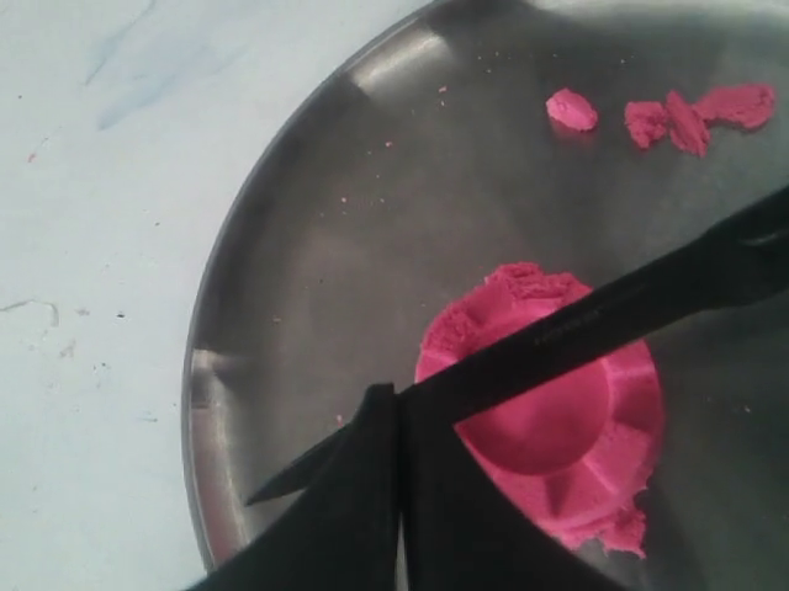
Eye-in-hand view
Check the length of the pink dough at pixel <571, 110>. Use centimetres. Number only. 1.7
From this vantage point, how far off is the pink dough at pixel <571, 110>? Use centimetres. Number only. 19.5
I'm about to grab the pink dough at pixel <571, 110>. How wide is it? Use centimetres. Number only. 1.1
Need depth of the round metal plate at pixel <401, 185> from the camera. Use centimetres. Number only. 21.2
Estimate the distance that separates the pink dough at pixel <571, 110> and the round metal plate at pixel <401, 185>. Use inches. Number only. 2.4
